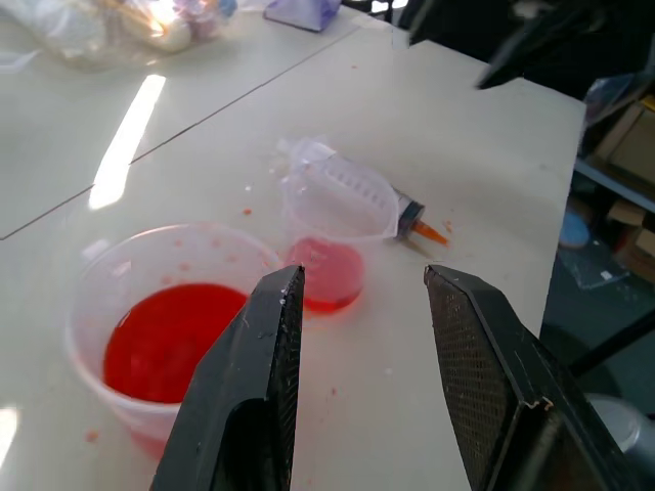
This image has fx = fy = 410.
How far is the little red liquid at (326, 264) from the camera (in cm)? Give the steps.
Actual size ≈ 5.4 cm
Endpoints: (316, 240), (343, 307)
Size in the image = √((343 − 316)² + (307 − 240)²) = 72 px
Depth = focal length × actual size / size in the image = 410 × 5.4 / 72 = 30.8 cm
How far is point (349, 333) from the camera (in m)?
0.294
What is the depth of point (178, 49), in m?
0.502
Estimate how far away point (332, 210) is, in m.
0.365
